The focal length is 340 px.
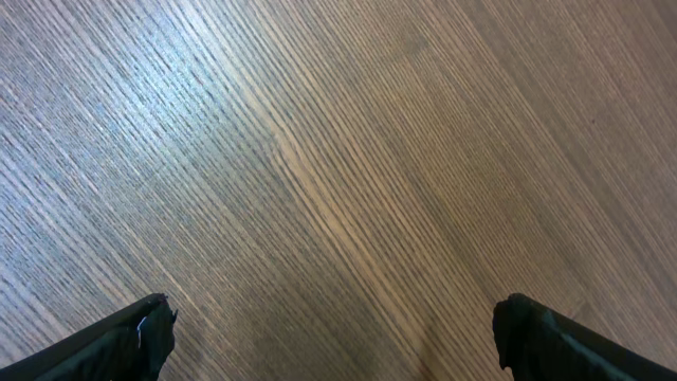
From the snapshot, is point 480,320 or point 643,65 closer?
point 480,320

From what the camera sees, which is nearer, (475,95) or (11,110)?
(11,110)

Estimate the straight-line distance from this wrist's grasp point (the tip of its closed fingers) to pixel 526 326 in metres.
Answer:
0.048

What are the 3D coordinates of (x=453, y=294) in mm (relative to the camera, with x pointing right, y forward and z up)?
(54, 164, -49)

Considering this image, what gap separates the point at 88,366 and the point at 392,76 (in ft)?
0.511

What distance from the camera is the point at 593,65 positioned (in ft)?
0.702

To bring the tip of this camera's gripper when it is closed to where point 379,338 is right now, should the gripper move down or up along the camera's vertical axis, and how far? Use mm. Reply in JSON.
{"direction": "down", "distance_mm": 31}

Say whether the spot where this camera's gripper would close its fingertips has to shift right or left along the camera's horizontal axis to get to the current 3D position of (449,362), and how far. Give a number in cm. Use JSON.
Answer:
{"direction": "right", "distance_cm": 5.2}

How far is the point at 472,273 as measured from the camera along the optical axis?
16.9 centimetres

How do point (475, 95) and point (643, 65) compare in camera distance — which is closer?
point (475, 95)

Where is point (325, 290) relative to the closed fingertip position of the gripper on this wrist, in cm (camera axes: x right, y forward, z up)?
(-0.6, 5.1, -0.8)

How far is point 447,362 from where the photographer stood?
159 mm

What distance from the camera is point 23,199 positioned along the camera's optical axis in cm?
11.8

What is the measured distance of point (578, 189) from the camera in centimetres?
19.7

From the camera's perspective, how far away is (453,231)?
0.168 m

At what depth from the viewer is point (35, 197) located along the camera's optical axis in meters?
0.119

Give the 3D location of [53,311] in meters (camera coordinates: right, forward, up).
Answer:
(-0.099, 0.117, -0.041)

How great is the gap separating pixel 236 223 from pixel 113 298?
50mm

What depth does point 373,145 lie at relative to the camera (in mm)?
161

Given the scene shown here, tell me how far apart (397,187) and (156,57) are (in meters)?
0.116

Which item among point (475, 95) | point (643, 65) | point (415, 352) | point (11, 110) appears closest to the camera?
point (11, 110)

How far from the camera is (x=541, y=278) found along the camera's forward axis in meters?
0.181

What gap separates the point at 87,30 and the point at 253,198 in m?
0.090

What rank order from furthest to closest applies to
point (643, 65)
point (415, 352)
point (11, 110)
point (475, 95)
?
point (643, 65) > point (475, 95) > point (415, 352) > point (11, 110)

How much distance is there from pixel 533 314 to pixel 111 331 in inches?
3.73

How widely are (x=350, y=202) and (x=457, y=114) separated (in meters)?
0.075

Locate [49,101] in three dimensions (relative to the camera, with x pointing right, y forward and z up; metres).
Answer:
(-0.106, 0.124, 0.033)
